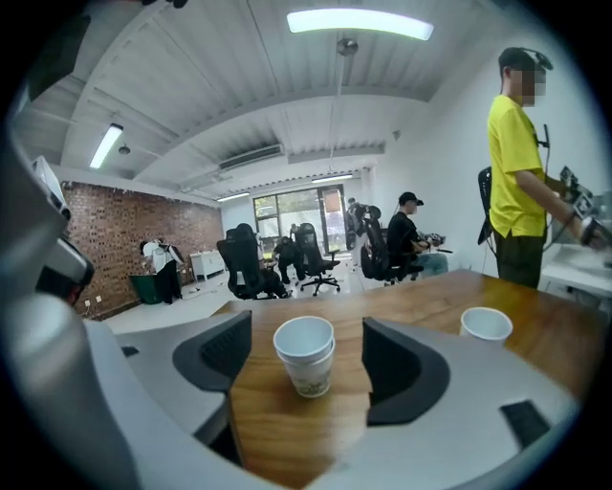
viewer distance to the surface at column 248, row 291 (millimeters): 1541
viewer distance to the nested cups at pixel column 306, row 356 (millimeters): 125
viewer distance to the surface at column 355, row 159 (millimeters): 3598
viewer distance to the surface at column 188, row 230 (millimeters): 3609
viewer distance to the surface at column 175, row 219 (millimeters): 3136
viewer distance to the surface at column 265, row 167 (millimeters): 2979
